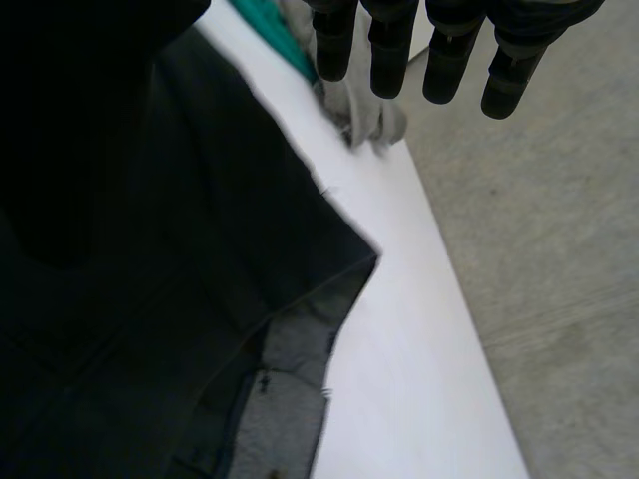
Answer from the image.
The distance between the lens and point x=355, y=61 is 45.3 cm.
The distance between the lens and point x=302, y=26 is 44.6 cm.
The distance between the lens and point x=238, y=57 is 36.0 cm.
The distance between the lens and point x=376, y=281 is 36.1 cm.
The distance between the lens and point x=636, y=364 is 42.6 cm.
The distance between the lens and point x=332, y=188 is 38.6 cm.
Straight-line distance, point x=302, y=26 to point x=355, y=61: 7.3 cm.
